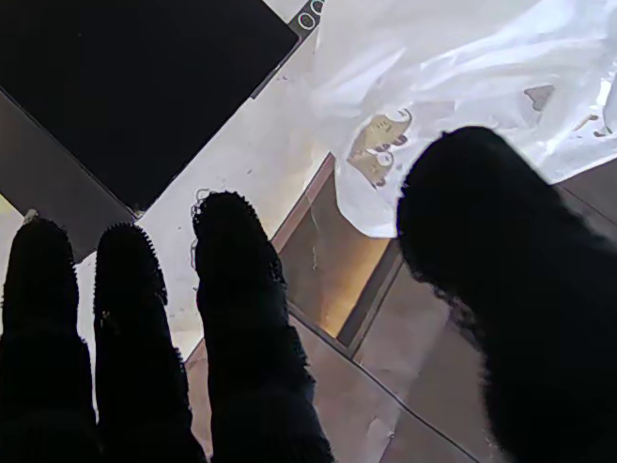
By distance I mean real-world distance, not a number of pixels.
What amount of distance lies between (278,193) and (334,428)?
28.0 centimetres

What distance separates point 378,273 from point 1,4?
1.841 feet

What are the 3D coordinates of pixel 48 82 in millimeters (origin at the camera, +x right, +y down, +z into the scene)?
(-111, -64, 199)

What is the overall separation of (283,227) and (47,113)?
46.8 centimetres

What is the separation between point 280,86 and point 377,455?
19.00 inches

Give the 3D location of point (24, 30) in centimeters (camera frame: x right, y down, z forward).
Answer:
(-12.2, -8.8, 19.7)

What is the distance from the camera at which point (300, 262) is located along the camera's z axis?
25.67 inches

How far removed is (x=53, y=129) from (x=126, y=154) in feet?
0.109

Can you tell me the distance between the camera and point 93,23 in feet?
0.705

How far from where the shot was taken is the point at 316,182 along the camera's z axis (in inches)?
27.75

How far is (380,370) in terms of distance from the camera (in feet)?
2.132

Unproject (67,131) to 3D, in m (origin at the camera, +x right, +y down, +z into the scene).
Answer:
(-0.101, -0.042, 0.200)

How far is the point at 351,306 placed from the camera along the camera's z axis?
2.177 ft

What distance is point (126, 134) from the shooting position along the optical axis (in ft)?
0.703

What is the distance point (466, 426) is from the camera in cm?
67.4

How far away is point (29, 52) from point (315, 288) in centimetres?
49.2

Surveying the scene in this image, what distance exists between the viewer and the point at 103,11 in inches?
8.60

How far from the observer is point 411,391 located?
65.8 cm
